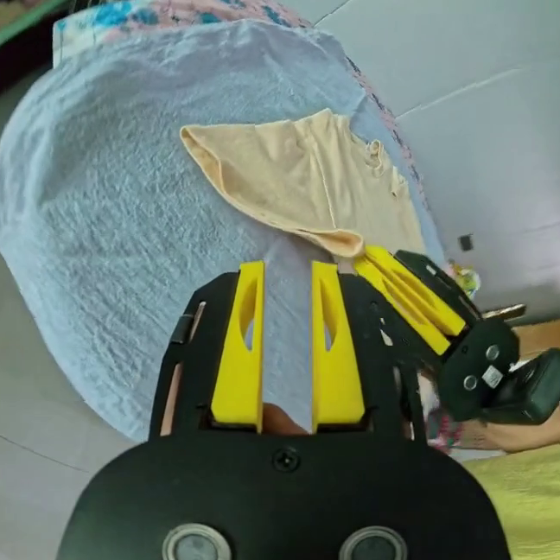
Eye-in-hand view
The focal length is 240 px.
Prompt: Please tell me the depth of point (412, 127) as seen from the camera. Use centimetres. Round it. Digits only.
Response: 101

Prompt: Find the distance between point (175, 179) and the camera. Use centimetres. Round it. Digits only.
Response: 21

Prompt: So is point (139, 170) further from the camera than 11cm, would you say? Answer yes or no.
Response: yes

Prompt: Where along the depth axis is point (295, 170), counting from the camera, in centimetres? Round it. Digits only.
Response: 33

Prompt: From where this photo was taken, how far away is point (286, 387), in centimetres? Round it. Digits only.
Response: 27

